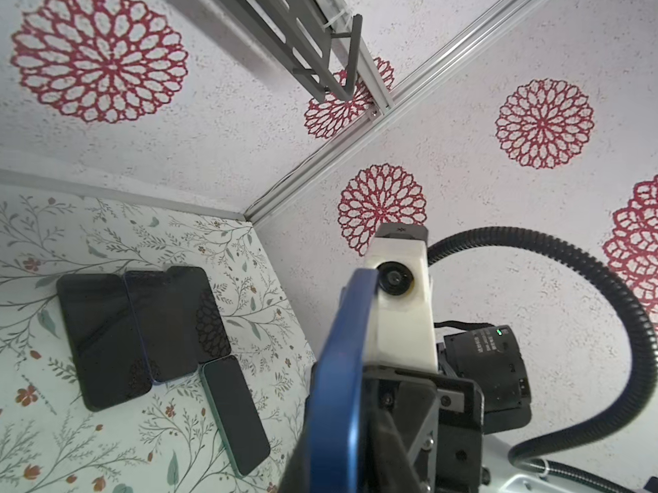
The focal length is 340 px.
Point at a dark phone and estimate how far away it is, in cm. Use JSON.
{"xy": [154, 301], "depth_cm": 45.3}
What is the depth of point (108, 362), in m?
0.364
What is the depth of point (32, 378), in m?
0.308
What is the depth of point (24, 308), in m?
0.331
